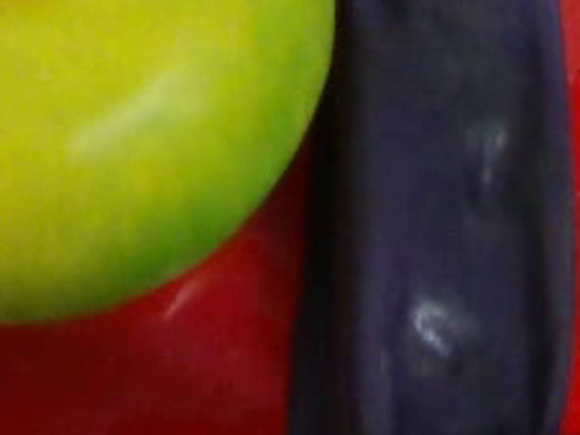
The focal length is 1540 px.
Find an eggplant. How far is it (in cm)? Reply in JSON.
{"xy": [430, 379], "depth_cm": 18.6}
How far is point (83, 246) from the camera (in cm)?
17.7
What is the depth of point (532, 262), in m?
0.189
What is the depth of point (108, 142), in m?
0.171
